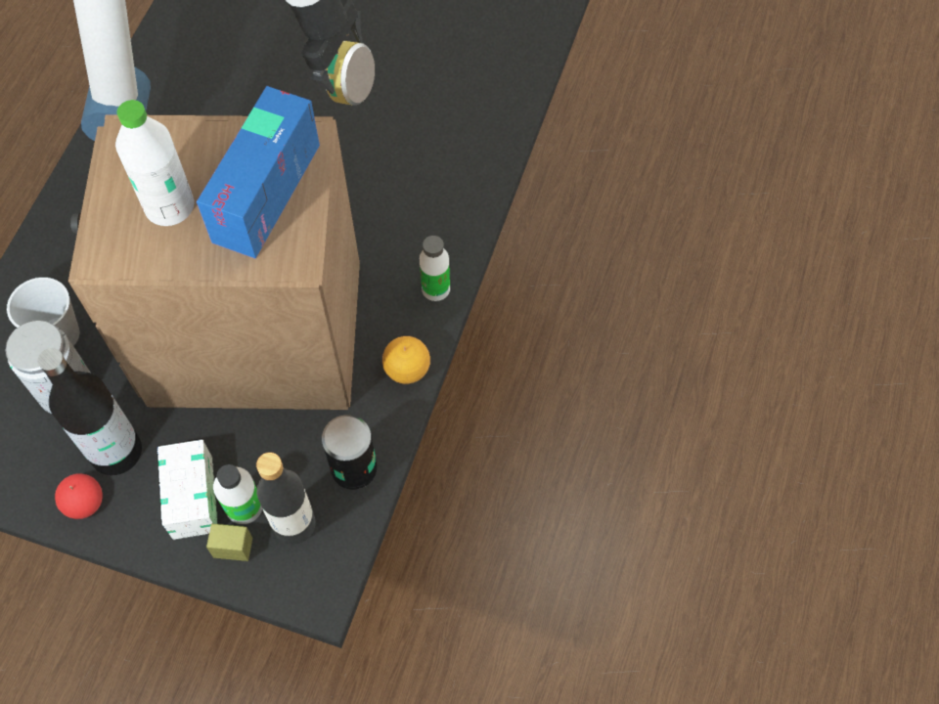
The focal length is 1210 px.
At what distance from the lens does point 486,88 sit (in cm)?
204.1

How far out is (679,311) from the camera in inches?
102.02

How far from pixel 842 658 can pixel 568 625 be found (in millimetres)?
513

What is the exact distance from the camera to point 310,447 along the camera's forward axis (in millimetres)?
1752

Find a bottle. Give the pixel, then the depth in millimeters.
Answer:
(284,501), 1551 millimeters

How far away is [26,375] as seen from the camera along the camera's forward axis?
1657 millimetres

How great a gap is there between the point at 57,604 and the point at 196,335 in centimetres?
99.6

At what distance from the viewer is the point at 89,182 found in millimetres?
1535

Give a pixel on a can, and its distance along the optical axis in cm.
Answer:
[351,73], 166.5 cm

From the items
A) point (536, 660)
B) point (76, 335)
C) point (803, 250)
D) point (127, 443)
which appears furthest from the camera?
point (803, 250)

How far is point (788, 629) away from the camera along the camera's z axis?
7.500 ft

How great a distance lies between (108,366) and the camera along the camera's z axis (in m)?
1.812

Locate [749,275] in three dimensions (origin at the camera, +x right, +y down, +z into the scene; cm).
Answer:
(60.9, -16.7, 263.0)

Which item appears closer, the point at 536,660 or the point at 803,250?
the point at 536,660

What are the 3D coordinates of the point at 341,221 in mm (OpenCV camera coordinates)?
(-174, -178, 1649)

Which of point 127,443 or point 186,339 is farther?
point 127,443

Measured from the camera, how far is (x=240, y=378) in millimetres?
1689

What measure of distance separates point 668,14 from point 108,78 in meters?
1.679

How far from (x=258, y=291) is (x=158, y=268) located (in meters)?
0.124
